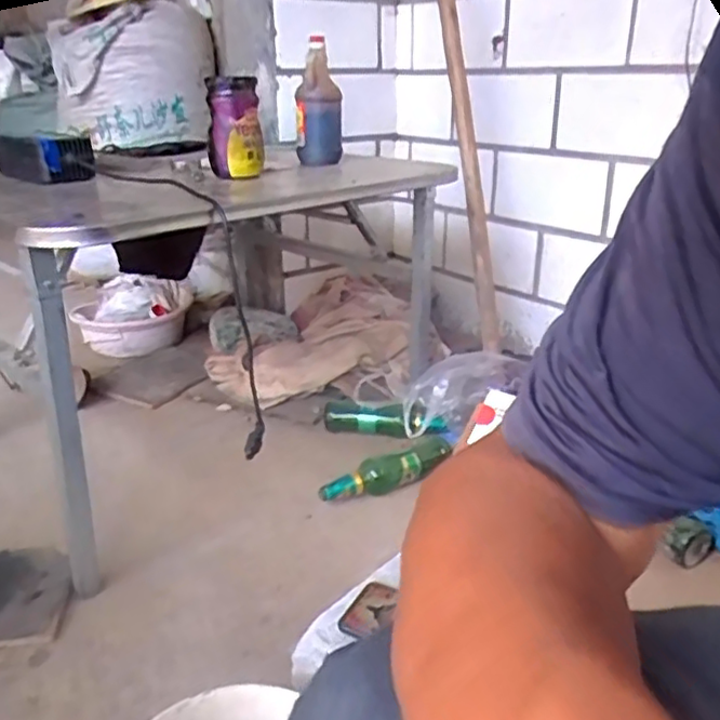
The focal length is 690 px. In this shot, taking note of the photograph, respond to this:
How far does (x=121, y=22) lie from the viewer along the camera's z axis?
5.237 feet

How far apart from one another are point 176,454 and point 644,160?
106.5cm

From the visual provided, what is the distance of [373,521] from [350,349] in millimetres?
439

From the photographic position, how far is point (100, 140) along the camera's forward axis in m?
2.09

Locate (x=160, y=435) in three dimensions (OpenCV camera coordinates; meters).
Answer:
(-0.419, 0.158, 1.447)

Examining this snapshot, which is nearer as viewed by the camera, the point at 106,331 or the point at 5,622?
the point at 5,622

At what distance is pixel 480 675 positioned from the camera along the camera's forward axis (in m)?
0.14

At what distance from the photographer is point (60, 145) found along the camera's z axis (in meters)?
0.98

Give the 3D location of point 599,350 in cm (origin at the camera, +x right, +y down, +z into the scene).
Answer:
(8.3, -0.3, 23.7)

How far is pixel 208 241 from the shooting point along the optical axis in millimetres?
1871

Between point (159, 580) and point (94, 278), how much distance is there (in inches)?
59.12

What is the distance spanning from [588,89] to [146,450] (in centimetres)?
107.4

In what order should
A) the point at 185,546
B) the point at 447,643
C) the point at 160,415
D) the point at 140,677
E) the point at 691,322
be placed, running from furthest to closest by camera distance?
the point at 160,415 > the point at 185,546 > the point at 140,677 > the point at 691,322 > the point at 447,643

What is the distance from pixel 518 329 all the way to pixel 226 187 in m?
0.86

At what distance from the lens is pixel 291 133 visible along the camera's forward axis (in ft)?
5.19

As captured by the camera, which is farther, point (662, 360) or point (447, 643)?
point (662, 360)

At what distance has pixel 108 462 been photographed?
1.33 m

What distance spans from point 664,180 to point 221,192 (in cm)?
87.4

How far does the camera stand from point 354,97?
5.004 feet

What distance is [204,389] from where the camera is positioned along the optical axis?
1639 mm

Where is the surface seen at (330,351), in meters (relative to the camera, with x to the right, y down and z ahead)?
(-0.068, -0.019, 1.582)

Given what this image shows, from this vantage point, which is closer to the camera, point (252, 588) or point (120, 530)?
point (252, 588)

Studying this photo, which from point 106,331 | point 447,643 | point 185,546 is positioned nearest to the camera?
point 447,643
